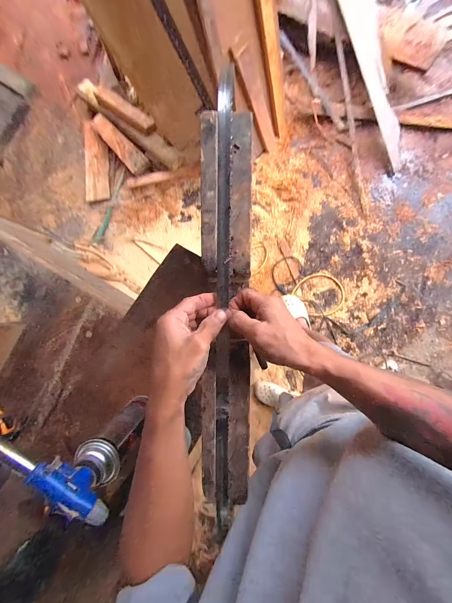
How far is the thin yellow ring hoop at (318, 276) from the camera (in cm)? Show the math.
Edges: (303, 277), (336, 314)
Physical size ≈ 26.3 cm
Size in pixels = √((336 - 303)² + (314 - 277)²) = 50 px
Focal length ≈ 250 px
Distance from the camera = focal length × physical size / size in pixels = 250 × 26.3 / 50 = 131.5 cm
